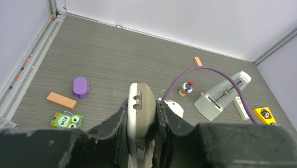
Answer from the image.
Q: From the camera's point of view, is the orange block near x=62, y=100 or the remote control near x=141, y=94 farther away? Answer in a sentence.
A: I think the orange block.
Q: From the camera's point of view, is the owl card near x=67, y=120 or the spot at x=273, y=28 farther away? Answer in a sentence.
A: I think the spot at x=273, y=28.
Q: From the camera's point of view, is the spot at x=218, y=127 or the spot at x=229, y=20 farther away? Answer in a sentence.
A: I think the spot at x=229, y=20.
